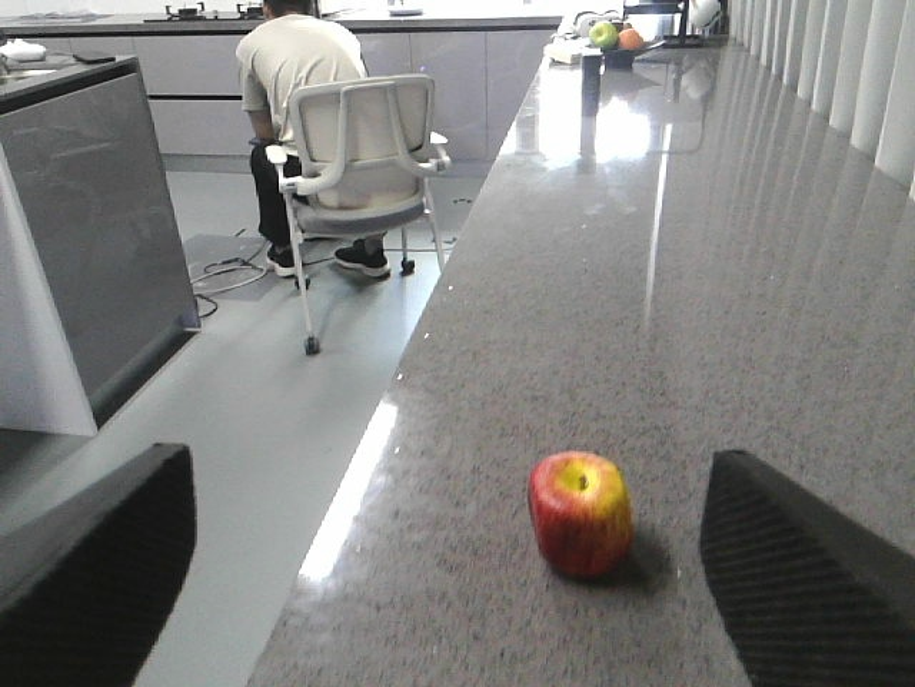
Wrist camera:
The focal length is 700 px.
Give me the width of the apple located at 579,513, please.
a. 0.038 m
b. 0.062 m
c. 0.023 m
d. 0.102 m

b

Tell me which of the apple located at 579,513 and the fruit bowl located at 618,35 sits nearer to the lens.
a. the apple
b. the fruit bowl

a

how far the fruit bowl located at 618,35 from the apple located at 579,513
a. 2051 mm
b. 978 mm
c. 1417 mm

a

